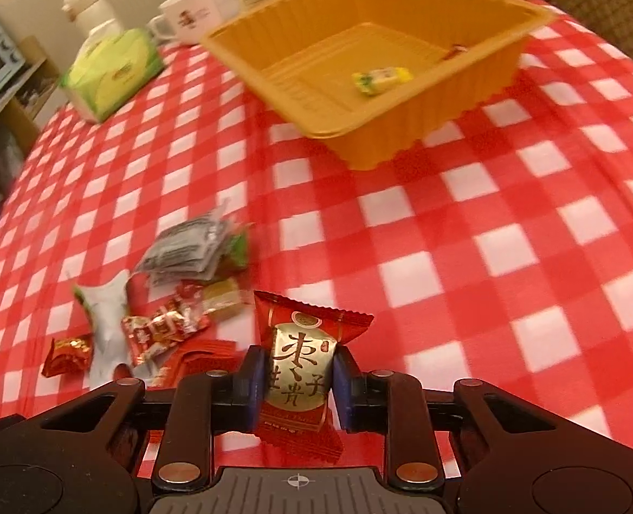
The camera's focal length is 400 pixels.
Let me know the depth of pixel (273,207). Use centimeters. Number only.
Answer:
27.5
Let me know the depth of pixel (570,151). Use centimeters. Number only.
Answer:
22.7
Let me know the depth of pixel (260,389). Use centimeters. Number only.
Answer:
10.3
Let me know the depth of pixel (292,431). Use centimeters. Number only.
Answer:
12.8
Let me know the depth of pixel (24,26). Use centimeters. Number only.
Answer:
98.7
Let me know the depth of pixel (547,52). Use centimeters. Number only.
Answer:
29.8
